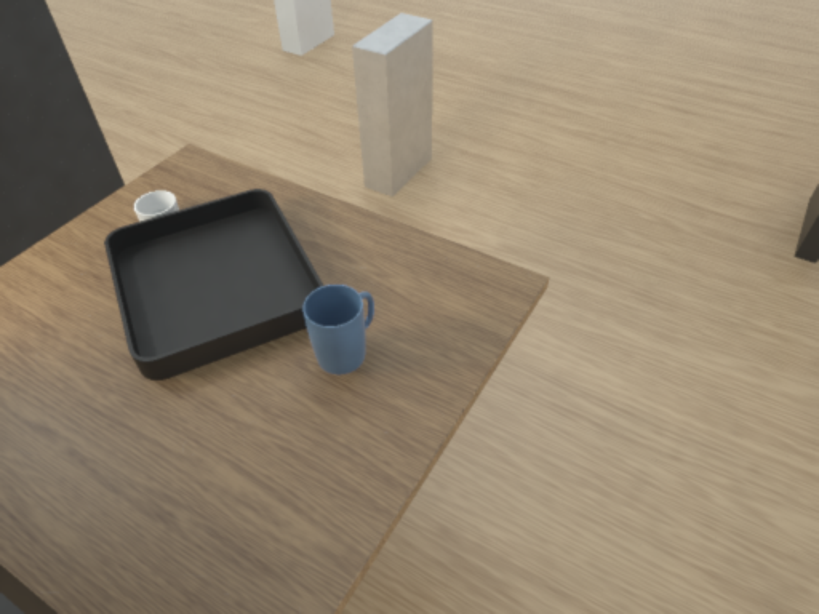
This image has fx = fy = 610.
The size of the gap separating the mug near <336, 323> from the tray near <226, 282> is 3.8 cm.
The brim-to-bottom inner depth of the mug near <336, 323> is 11.0 cm.
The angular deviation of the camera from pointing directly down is 43 deg.
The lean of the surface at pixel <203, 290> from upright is 90 deg.
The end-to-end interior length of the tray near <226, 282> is 32.8 cm.
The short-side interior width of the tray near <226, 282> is 29.3 cm.
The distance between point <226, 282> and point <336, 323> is 23.9 cm.
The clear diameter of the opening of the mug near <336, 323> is 8.0 cm.
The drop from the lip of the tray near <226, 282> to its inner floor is 4.2 cm.
